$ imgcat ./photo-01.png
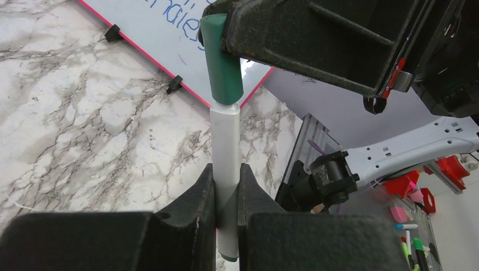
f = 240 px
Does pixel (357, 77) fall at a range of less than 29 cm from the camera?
yes
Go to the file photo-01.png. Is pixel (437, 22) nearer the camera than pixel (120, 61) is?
yes
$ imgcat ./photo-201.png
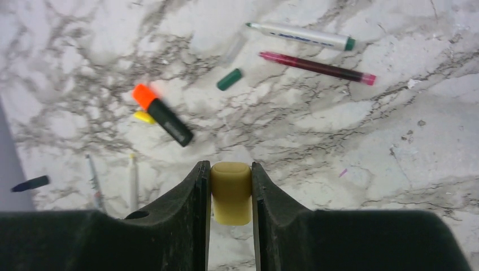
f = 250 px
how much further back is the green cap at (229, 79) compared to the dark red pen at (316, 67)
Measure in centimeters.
approx. 4.1 cm
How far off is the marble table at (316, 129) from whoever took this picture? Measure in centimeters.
approx. 26.0 cm
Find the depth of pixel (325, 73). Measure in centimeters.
approx. 23.9 cm
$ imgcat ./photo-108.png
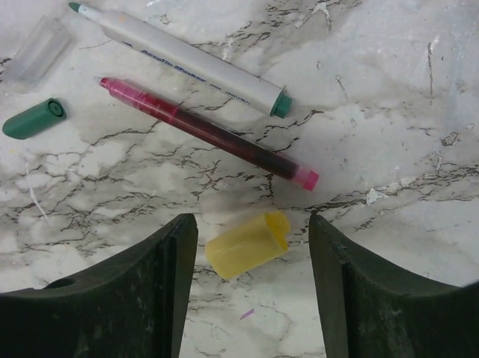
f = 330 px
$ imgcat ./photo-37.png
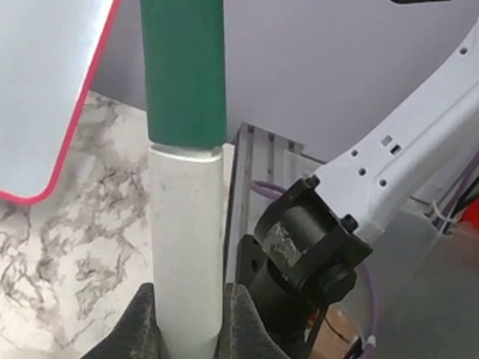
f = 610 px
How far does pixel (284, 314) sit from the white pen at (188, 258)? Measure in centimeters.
approx. 43.9 cm
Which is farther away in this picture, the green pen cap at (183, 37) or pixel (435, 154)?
pixel (435, 154)
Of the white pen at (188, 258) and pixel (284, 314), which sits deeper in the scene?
pixel (284, 314)
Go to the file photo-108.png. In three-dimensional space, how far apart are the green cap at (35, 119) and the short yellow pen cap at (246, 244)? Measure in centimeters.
approx. 12.7 cm
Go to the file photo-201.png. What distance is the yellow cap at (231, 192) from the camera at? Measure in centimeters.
approx. 13.5 cm
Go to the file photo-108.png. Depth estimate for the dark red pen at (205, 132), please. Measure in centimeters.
approx. 15.8 cm
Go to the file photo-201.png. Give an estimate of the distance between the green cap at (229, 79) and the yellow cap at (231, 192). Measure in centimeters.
approx. 17.4 cm
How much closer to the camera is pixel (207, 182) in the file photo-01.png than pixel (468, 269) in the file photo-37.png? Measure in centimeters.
66.8 cm
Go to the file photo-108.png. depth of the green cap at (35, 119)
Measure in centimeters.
approx. 17.4 cm
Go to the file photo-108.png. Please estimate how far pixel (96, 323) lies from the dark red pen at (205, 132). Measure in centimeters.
approx. 10.8 cm
